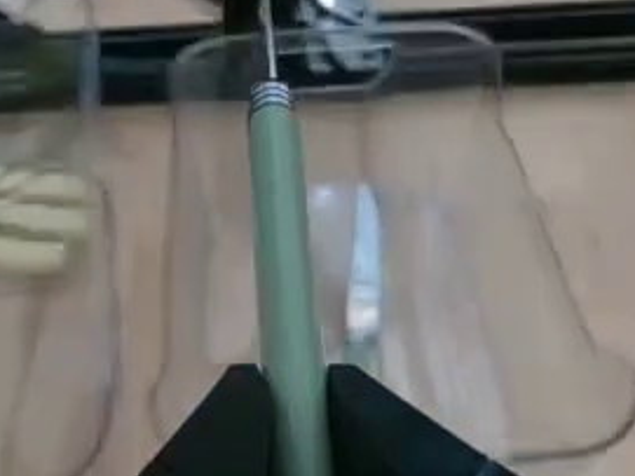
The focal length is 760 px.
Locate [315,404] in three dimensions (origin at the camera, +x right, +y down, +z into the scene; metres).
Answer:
(-0.001, 0.021, 0.094)

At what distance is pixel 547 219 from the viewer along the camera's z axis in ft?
1.500

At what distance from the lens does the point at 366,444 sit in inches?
3.18

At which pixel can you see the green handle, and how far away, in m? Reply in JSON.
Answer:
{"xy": [289, 442], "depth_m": 0.090}

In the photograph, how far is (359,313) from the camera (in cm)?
40.7

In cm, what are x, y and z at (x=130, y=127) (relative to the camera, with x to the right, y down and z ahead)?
(-13.0, -7.6, 51.2)

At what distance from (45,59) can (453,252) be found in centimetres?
30.7

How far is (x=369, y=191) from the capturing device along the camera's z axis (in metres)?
0.471

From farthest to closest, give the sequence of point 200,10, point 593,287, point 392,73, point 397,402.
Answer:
point 200,10 > point 392,73 > point 593,287 > point 397,402

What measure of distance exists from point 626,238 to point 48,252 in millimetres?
326

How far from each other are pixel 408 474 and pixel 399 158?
42.7 centimetres

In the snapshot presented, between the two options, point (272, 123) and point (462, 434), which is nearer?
point (272, 123)

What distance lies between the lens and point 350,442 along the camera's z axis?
86 mm

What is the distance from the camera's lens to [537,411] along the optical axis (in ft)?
1.217

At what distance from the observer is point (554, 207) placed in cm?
46.3

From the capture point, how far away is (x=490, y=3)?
0.598 meters

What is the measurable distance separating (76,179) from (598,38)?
0.368 metres

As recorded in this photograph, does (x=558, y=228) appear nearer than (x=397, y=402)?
No
